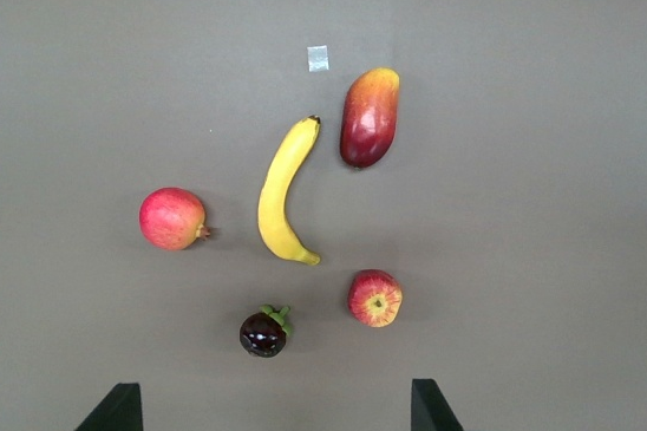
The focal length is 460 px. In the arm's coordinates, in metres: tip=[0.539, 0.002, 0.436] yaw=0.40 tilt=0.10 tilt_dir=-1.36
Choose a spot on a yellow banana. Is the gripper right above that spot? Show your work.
Yellow banana: pixel (285, 189)
Spot straight below the gripper: (307, 202)
Gap right in the image ≈ -0.026 m
Gap up in the image ≈ 0.022 m
Image right, in the arm's axes = (cos(yaw), sin(yaw)) = (cos(0.40), sin(0.40)) = (0.921, 0.389)
Image up, in the arm's axes = (-sin(yaw), cos(yaw)) = (-0.389, 0.921)
Move = gap right × image right + gap up × image up = -0.026 × (0.921, 0.389) + 0.022 × (-0.389, 0.921) = (-0.033, 0.010) m
New position = tip + move = (0.539, 0.002) + (-0.033, 0.010) = (0.506, 0.012) m
Length of the move = √((-0.033)² + 0.010²) = 0.034 m
Lined up (within 0.02 m)? 0.034 ≥ 0.02, so no
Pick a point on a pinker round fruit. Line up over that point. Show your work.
Pinker round fruit: pixel (172, 219)
Spot straight below the gripper: (307, 202)
Gap right in the image ≈ -0.156 m
Gap up in the image ≈ -0.006 m
Image right, in the arm's axes = (cos(yaw), sin(yaw)) = (cos(0.40), sin(0.40)) = (0.921, 0.389)
Image up, in the arm's axes = (-sin(yaw), cos(yaw)) = (-0.389, 0.921)
Move = gap right × image right + gap up × image up = -0.156 × (0.921, 0.389) + (-0.006) × (-0.389, 0.921) = (-0.141, -0.066) m
New position = tip + move = (0.539, 0.002) + (-0.141, -0.066) = (0.398, -0.064) m
Length of the move = √((-0.141)² + (-0.066)²) = 0.156 m
Lined up before the move (within 0.02 m)? 0.156 ≥ 0.02, so no
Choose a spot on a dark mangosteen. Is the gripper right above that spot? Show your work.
Dark mangosteen: pixel (262, 331)
Spot straight below the gripper: (307, 202)
Gap right in the image ≈ -0.057 m
Gap up in the image ≈ -0.153 m
Image right, in the arm's axes = (cos(yaw), sin(yaw)) = (cos(0.40), sin(0.40)) = (0.921, 0.389)
Image up, in the arm's axes = (-sin(yaw), cos(yaw)) = (-0.389, 0.921)
Move = gap right × image right + gap up × image up = -0.057 × (0.921, 0.389) + (-0.153) × (-0.389, 0.921) = (0.007, -0.163) m
New position = tip + move = (0.539, 0.002) + (0.007, -0.163) = (0.546, -0.161) m
Length of the move = √(0.007² + (-0.163)²) = 0.163 m
Lined up (within 0.02 m)? 0.163 ≥ 0.02, so no
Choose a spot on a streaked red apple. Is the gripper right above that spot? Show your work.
Streaked red apple: pixel (376, 298)
Spot straight below the gripper: (307, 202)
Gap right in the image ≈ 0.083 m
Gap up in the image ≈ -0.109 m
Image right, in the arm's axes = (cos(yaw), sin(yaw)) = (cos(0.40), sin(0.40)) = (0.921, 0.389)
Image up, in the arm's axes = (-sin(yaw), cos(yaw)) = (-0.389, 0.921)
Move = gap right × image right + gap up × image up = 0.083 × (0.921, 0.389) + (-0.109) × (-0.389, 0.921) = (0.119, -0.068) m
New position = tip + move = (0.539, 0.002) + (0.119, -0.068) = (0.658, -0.066) m
Length of the move = √(0.119² + (-0.068)²) = 0.137 m
Lined up (within 0.02 m)? 0.137 ≥ 0.02, so no
